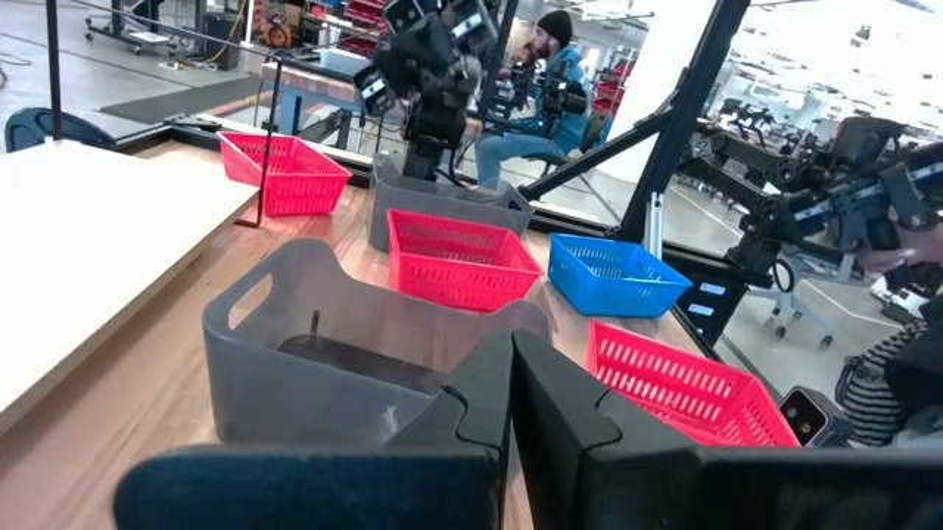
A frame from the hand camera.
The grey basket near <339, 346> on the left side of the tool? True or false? true
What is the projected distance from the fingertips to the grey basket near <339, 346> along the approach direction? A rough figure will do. 24cm
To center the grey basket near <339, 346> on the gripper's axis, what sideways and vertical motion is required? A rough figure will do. left 12cm, down 13cm
